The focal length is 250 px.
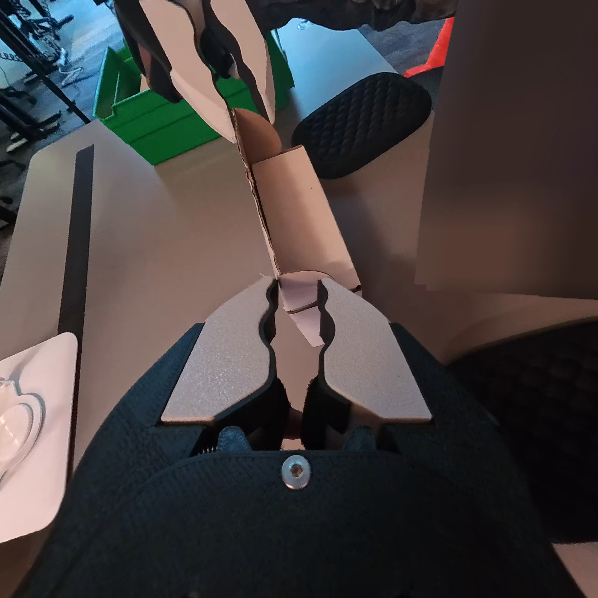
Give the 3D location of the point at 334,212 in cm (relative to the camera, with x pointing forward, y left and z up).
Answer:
(32.0, -4.5, 11.1)

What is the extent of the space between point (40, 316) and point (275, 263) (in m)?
0.454

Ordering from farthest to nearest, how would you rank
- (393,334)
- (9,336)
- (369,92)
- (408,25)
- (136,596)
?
(408,25)
(9,336)
(369,92)
(393,334)
(136,596)

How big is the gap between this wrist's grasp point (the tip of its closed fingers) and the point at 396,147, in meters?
0.296

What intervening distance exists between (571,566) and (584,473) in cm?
6.2

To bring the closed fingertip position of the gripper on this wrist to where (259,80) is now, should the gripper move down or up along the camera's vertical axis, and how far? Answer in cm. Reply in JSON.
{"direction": "up", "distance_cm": 15.5}

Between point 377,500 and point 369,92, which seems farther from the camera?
point 369,92

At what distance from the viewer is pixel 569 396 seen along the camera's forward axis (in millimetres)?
182

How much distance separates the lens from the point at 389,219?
0.969 ft

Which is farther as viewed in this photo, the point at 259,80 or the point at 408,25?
the point at 408,25

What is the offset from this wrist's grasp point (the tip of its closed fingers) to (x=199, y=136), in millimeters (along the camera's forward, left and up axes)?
(283, 169, 267)

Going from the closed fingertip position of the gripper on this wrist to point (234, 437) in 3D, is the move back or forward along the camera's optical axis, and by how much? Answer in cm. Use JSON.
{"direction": "back", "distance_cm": 8.5}

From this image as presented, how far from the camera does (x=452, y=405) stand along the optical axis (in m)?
0.065

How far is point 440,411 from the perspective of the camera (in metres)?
0.064

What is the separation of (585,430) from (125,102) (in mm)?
608

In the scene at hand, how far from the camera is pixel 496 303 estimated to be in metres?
0.235

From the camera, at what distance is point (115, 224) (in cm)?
42.8

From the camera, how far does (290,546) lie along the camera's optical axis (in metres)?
0.041

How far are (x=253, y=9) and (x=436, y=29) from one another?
6.930ft

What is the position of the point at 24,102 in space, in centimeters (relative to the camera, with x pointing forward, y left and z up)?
(266.7, 291.5, 208.7)

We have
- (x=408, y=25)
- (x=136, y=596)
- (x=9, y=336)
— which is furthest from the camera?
(x=408, y=25)

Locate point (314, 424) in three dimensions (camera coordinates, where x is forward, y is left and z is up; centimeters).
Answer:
(23.5, -1.5, -11.7)

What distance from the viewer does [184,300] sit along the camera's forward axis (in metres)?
0.331

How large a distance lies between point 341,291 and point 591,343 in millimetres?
221

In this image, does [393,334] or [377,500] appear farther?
[393,334]

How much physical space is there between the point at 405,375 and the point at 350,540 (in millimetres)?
43

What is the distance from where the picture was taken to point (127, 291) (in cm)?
36.4
